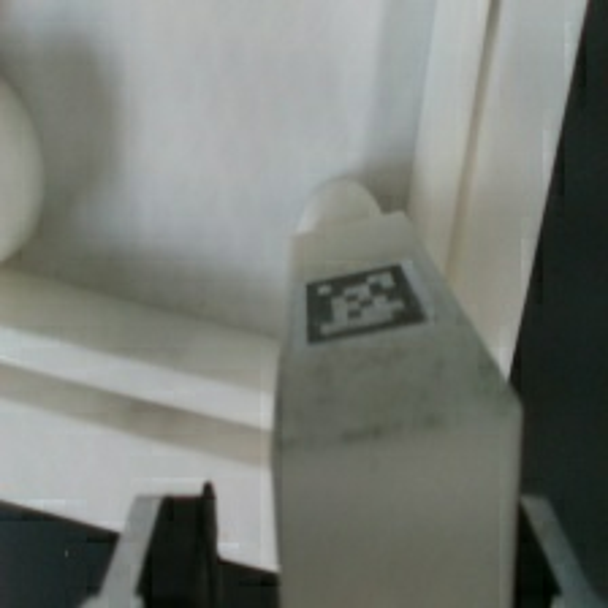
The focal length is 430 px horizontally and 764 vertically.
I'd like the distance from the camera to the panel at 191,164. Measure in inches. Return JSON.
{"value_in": 5.6}

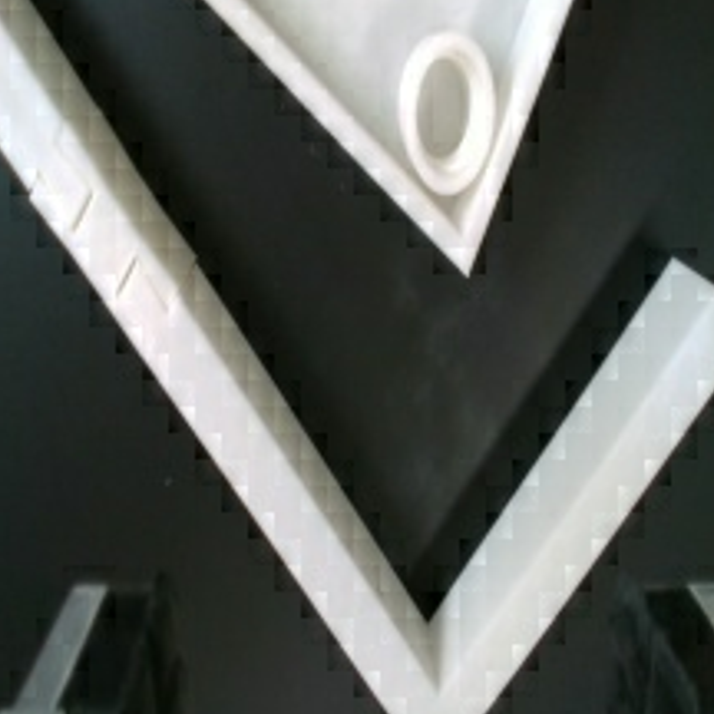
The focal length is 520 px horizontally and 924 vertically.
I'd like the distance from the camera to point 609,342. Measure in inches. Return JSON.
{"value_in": 9.5}

